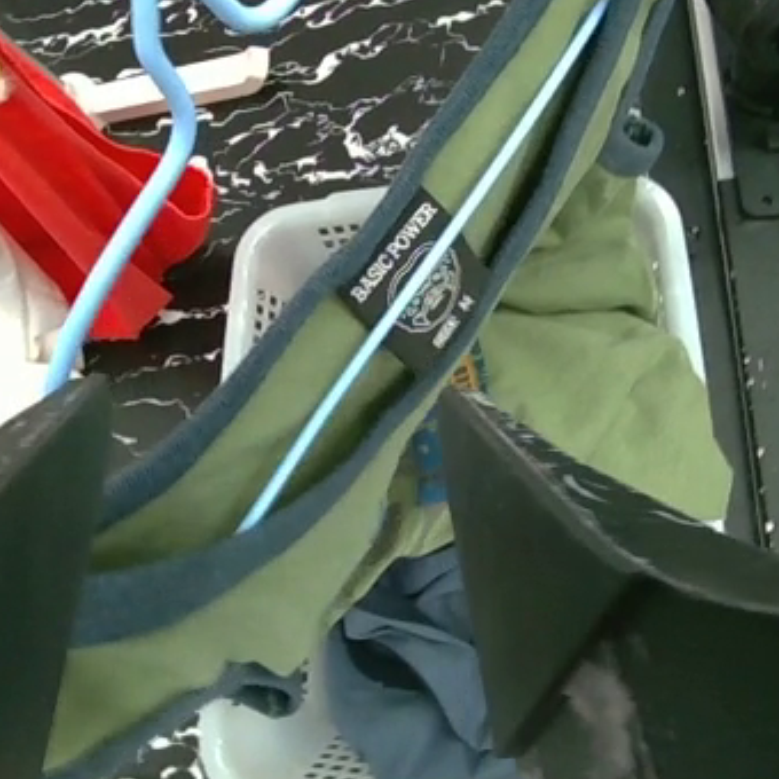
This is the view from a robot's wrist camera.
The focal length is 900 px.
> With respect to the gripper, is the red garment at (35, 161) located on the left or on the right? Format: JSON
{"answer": "left"}
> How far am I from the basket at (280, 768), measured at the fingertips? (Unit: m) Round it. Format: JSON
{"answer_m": 0.41}
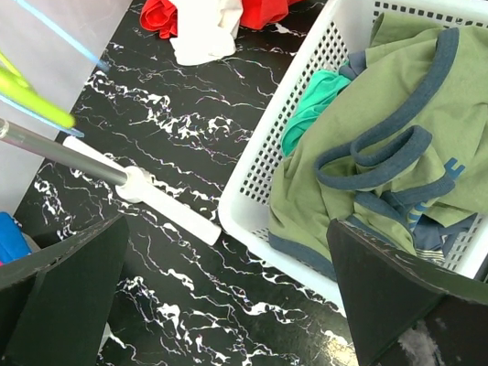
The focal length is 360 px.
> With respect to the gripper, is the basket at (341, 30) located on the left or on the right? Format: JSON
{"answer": "right"}
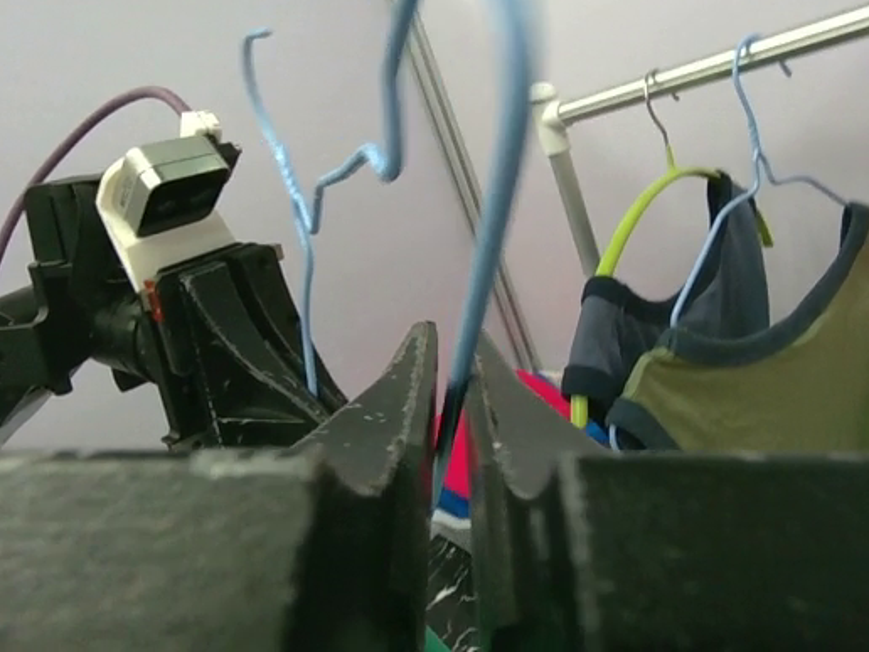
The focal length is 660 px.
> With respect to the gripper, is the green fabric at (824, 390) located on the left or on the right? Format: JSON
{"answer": "right"}
